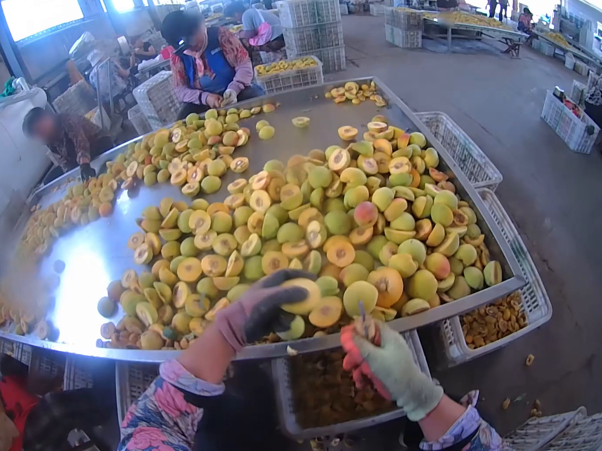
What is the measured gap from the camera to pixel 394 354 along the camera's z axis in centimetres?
29.8

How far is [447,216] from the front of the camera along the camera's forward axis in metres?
0.540

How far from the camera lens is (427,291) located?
455mm

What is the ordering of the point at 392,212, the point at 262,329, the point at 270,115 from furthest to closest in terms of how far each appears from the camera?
the point at 270,115, the point at 392,212, the point at 262,329

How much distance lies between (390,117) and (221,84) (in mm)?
847

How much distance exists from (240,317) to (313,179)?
42.2 centimetres

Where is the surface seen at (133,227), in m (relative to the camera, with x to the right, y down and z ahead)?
(-0.604, 0.008, 0.832)

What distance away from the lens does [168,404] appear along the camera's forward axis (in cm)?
26.2

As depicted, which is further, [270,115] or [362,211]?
[270,115]

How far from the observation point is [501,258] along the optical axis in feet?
1.588

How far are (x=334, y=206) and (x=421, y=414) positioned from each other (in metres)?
0.504

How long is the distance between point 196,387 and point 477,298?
505 millimetres

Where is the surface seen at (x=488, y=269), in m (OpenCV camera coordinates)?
(0.401, 0.093, 0.463)

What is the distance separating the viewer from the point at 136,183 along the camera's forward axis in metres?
0.968

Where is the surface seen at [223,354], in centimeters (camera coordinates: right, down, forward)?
(-10.3, 17.6, 32.3)

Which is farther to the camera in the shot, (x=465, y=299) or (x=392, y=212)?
(x=392, y=212)

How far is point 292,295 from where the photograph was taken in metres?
0.356

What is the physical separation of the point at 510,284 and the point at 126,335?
2.926 ft

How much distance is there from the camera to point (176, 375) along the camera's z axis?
287 millimetres

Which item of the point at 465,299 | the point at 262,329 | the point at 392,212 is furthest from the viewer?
the point at 392,212

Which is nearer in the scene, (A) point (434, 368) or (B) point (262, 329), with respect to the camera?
(B) point (262, 329)

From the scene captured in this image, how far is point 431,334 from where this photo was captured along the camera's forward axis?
73.3cm

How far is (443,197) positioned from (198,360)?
583 mm
